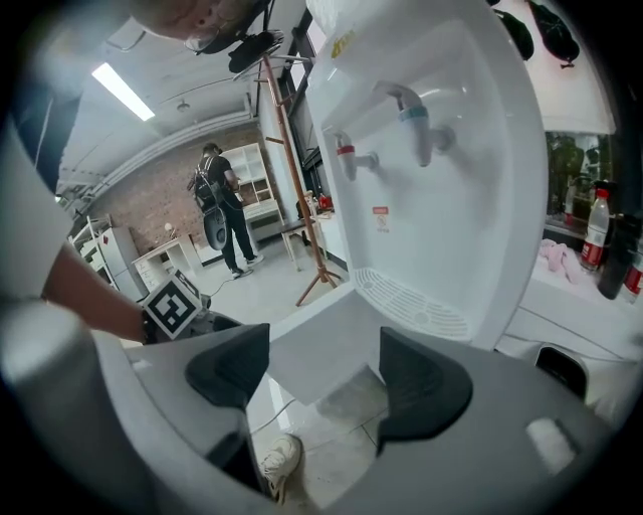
**how far away is the point at (248,307) from the camera in this shot**
109.9 cm

**Depth-wise, which is further back, the point at (310,181) or the point at (256,252)?**
the point at (256,252)

**What's the camera depth reading for the point at (306,279)?**
128.2 cm

**Tell me how far into the scene the point at (411,232) sits, measured from the camera.**
19.5 cm

**what depth is the point at (276,297) at**
114.4 cm

**Straight-line distance, the point at (276,297) to the point at (351,152)?**
114.9 cm

